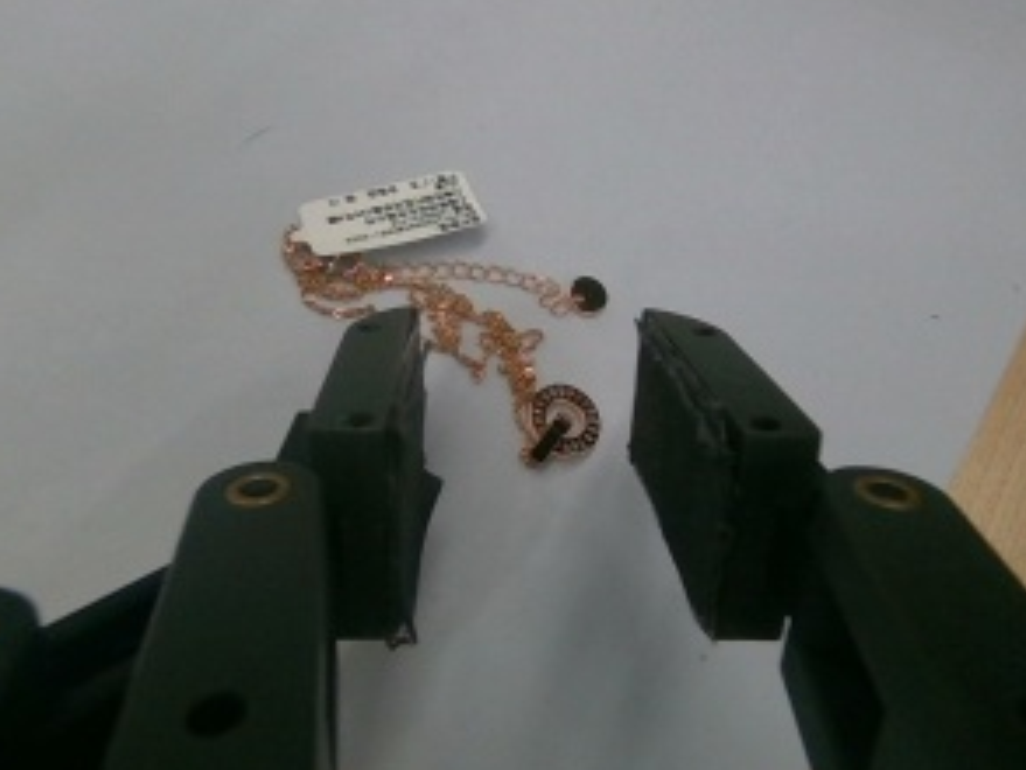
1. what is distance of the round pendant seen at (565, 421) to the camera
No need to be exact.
13cm
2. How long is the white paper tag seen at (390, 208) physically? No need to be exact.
3cm
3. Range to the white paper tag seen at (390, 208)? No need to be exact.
14cm
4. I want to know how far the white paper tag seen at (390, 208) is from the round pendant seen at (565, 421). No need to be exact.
5cm
